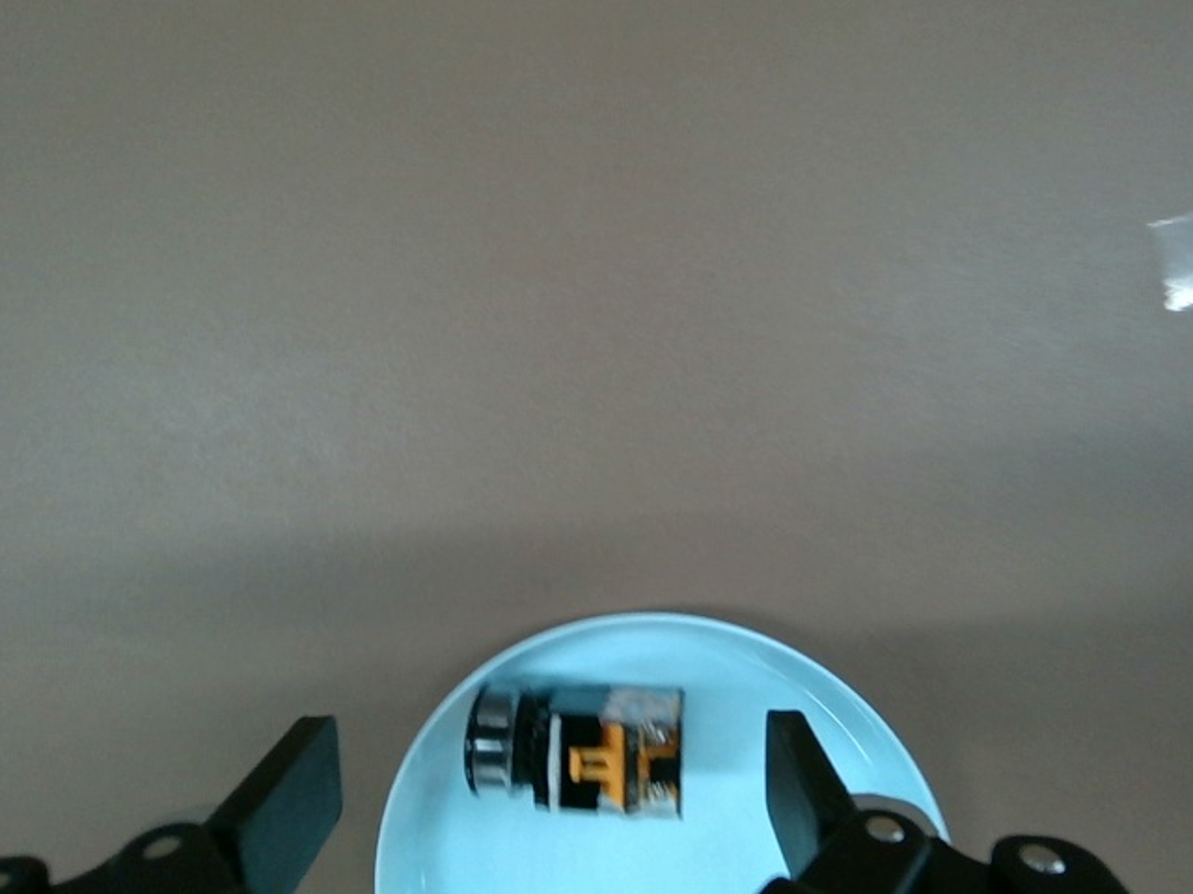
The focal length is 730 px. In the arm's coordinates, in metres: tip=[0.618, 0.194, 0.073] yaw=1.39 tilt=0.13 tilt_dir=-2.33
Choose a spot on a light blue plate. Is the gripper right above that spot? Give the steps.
Light blue plate: at (450, 839)
Where the gripper would land: (594, 642)
Offset right in the image ≈ -0.051 m
Offset up in the image ≈ -0.069 m
Image right, in the arm's axes = (cos(yaw), sin(yaw)) = (cos(1.39), sin(1.39)) = (0.180, 0.984)
Image up, in the arm's axes = (-sin(yaw), cos(yaw)) = (-0.984, 0.180)
Move = offset right * image right + offset up * image up = -0.051 * (0.180, 0.984) + (-0.069) * (-0.984, 0.180) = (0.059, -0.063) m
Target = tip + move = (0.618, 0.194) + (0.059, -0.063) = (0.677, 0.131) m
Length of the move = sqrt(0.059^2 + (-0.063)^2) = 0.086 m
Lined up (within 0.02 m)? 0.086 >= 0.02, so no
